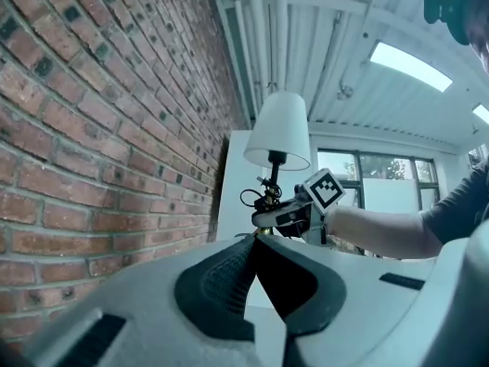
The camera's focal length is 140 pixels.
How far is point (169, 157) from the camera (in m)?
0.49
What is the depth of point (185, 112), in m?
0.56
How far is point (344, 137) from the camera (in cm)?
227.9
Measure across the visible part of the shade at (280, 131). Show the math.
True span ≈ 12.2 cm
Opposite edges: (252, 131), (307, 131)
Apparent span = 307 - 252 = 55 px
